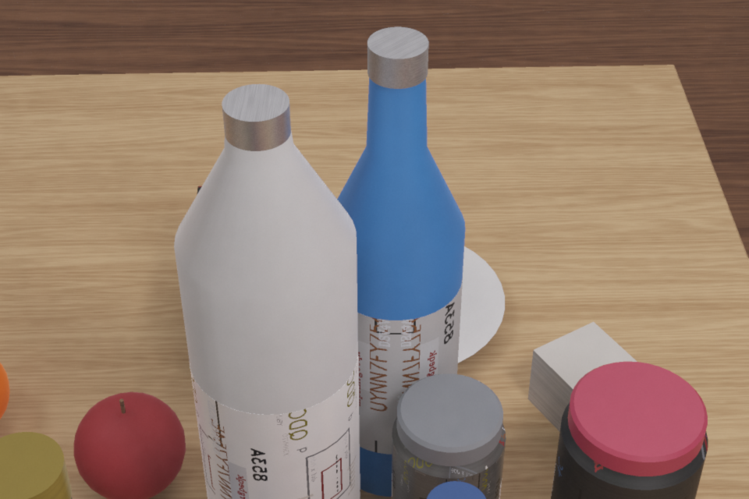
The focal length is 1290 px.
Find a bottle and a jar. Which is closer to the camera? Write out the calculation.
Bottle: at (271, 314), depth ~ 59.5 cm
Jar: at (631, 436), depth ~ 66.3 cm
Comparison: 59.5 < 66.3
Closer: bottle
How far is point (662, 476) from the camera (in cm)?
66.3
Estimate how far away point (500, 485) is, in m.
0.72
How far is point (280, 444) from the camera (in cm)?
65.3
